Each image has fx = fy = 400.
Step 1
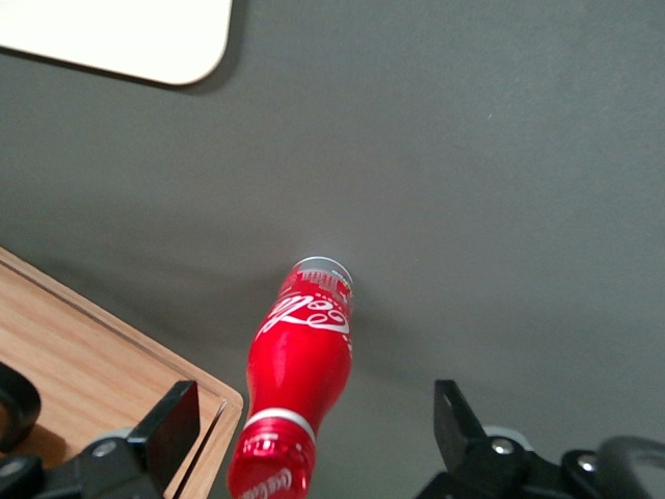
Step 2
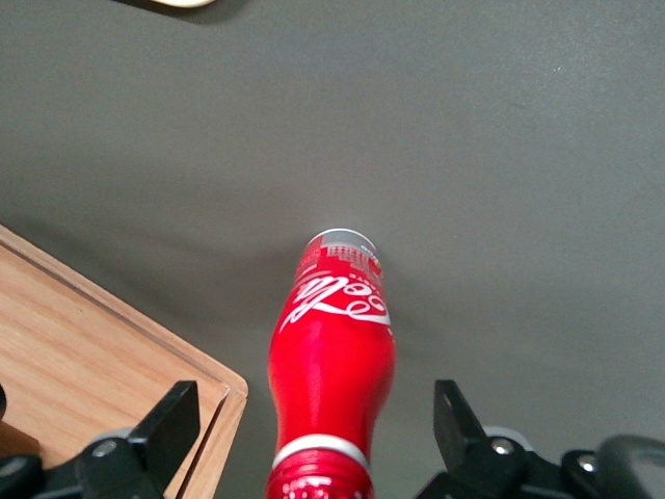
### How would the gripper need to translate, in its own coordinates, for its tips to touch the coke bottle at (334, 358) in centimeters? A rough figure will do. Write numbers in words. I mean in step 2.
one centimetre right, then two centimetres up, then two centimetres back

